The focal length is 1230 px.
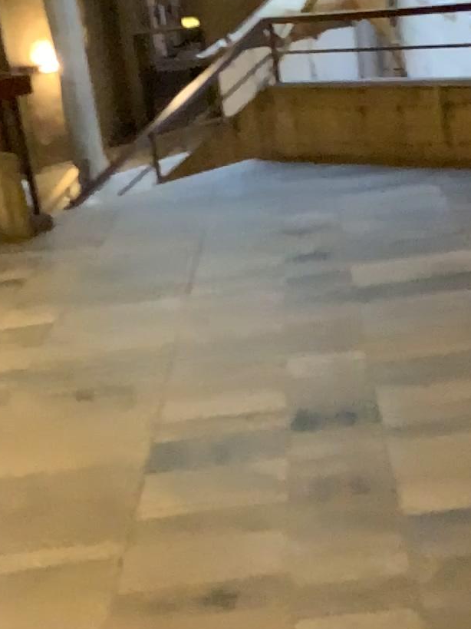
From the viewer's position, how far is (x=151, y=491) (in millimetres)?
3674

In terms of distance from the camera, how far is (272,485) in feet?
11.7

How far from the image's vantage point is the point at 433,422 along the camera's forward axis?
3818 mm

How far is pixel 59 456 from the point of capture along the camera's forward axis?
160 inches

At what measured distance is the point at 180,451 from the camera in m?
3.93
